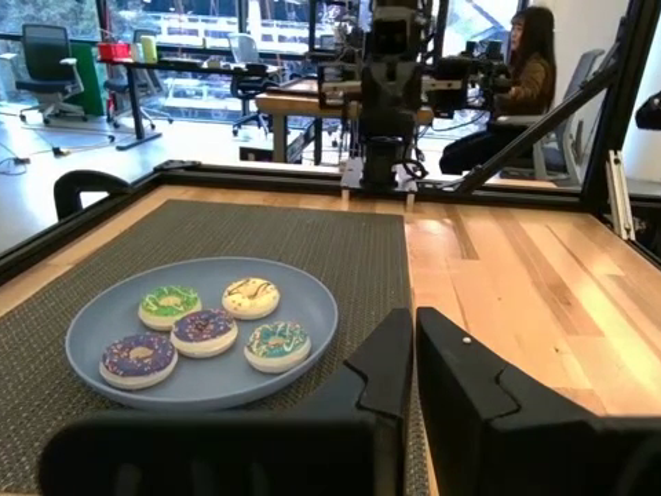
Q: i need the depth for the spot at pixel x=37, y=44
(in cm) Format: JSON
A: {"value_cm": 434.1}
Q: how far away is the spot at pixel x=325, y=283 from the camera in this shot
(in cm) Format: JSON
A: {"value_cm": 50.4}
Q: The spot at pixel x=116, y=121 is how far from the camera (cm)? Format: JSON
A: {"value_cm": 458.7}
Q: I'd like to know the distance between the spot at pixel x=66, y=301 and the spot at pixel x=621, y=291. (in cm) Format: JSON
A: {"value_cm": 60.8}
